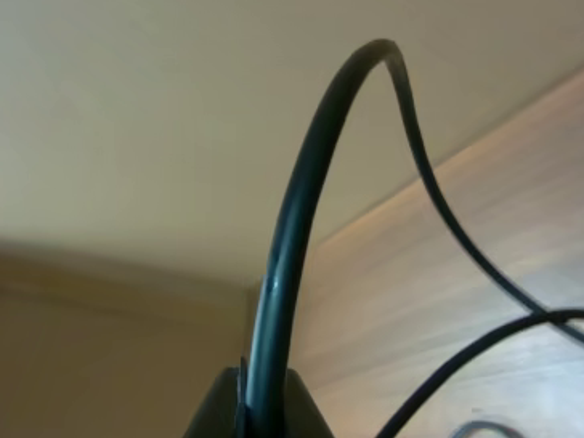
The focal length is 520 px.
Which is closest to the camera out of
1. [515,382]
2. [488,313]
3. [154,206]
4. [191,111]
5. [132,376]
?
[515,382]

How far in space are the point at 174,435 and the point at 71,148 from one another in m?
0.654

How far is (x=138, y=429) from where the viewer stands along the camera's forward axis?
1.045 meters

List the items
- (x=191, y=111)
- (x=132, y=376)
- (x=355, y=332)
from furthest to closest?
1. (x=132, y=376)
2. (x=355, y=332)
3. (x=191, y=111)

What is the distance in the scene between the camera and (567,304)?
482 mm

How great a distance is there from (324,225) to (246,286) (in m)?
0.382

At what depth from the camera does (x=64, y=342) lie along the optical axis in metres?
1.044

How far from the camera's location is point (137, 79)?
57.4 centimetres

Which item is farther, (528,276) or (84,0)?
(528,276)

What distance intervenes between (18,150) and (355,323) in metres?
0.555

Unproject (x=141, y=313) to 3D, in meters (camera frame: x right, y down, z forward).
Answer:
(-0.329, 0.206, 1.125)

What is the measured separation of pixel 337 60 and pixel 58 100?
13.60 inches

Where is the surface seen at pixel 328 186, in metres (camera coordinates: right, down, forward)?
(0.052, -0.048, 0.775)

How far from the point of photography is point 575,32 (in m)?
0.487

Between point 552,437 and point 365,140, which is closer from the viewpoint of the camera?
point 552,437

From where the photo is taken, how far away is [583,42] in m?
0.497

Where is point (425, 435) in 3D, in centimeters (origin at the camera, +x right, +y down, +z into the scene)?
(15.0, 24.5, 60.5)

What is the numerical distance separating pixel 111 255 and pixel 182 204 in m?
0.320

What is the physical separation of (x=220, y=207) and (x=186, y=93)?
290 millimetres

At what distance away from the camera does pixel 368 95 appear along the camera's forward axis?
1.917 feet

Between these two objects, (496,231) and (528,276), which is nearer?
(528,276)

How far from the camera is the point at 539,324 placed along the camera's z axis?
1.651 ft

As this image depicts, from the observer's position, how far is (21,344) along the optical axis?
3.315 feet
